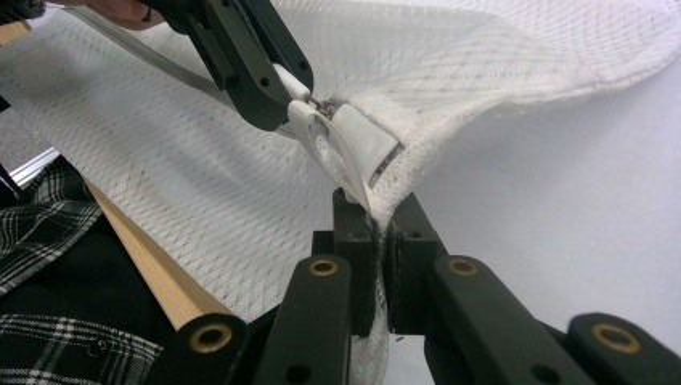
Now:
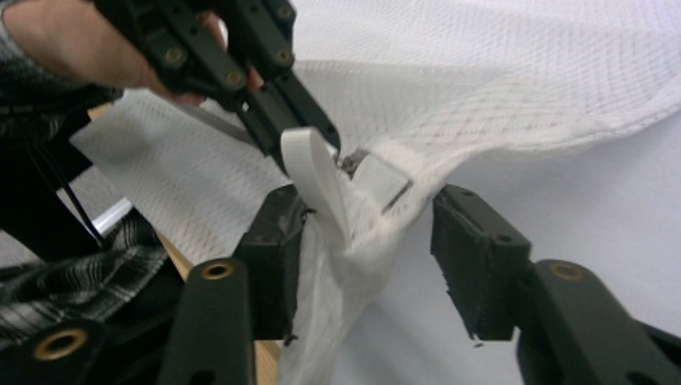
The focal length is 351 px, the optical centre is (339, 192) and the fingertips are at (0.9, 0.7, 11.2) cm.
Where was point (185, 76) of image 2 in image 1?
out of view
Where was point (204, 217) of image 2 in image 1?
[149, 171]
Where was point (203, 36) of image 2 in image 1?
out of view
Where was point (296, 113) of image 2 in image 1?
[265, 42]
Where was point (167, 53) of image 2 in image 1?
out of view
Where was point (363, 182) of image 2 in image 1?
[344, 137]
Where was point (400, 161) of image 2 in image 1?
[387, 116]
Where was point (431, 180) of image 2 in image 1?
[426, 145]
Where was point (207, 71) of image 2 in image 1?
out of view
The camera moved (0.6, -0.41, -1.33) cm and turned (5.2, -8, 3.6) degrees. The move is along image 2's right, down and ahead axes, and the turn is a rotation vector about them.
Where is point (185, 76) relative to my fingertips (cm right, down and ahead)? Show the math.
In image 1: out of view, so can't triangulate
Depth ≈ 14.3 cm
Right of the camera = (x - centre x) · depth / focal length = (185 - 339) · 14.3 / 351 = -6.3 cm
Down from the camera = (y - centre y) · depth / focal length = (76 - 192) · 14.3 / 351 = -4.7 cm
From the fingertips = (right, down, depth) - fingertips = (-6.3, -4.7, 14.3) - (0.9, 0.7, 11.2) = (-7.2, -5.4, 3.1) cm
Between the fingers? no
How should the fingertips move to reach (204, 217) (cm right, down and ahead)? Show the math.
In image 1: (149, 171)
Lens distortion: small
Without the rotation = (149, 171) rotated by (-5.2, 8, -3.6) degrees = (208, 213)
Parallax in x = 208 - 204 = 4 px, too small to triangulate
Depth ≈ 22.8 cm
Right of the camera = (x - centre x) · depth / focal length = (204 - 339) · 22.8 / 351 = -8.8 cm
Down from the camera = (y - centre y) · depth / focal length = (217 - 192) · 22.8 / 351 = 1.6 cm
From the fingertips = (right, down, depth) - fingertips = (-8.8, 1.6, 22.8) - (0.9, 0.7, 11.2) = (-9.7, 0.9, 11.6) cm
Between the fingers? no
